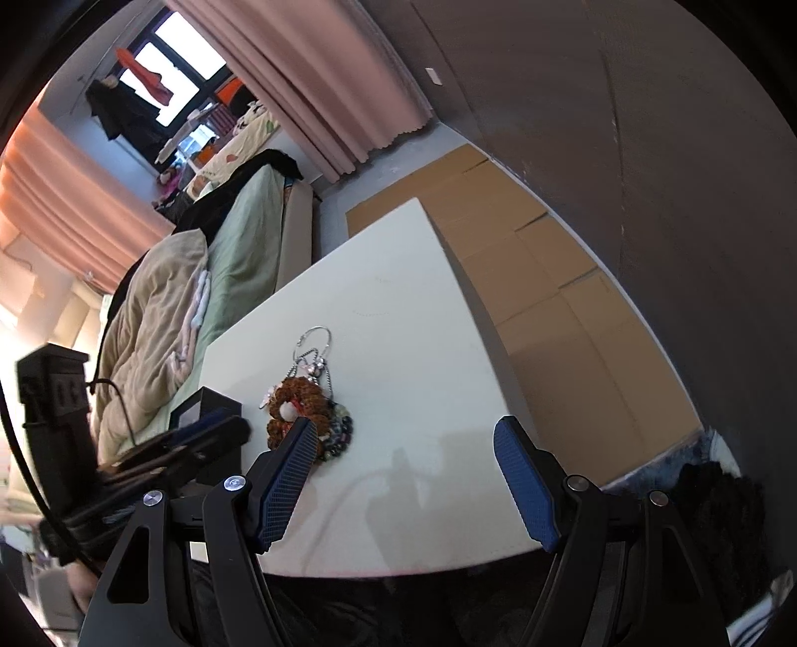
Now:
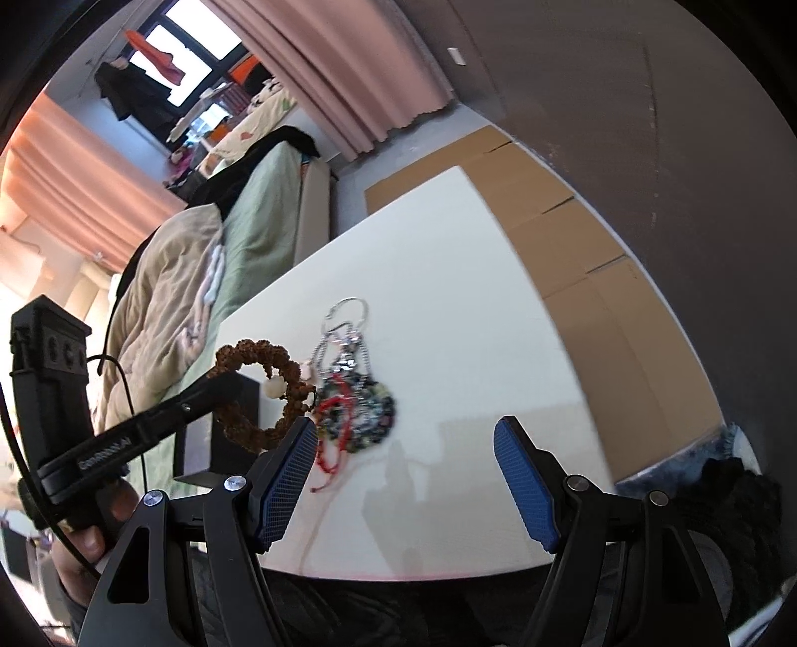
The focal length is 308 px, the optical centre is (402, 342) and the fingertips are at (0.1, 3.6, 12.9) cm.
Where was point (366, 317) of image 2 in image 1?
[330, 344]
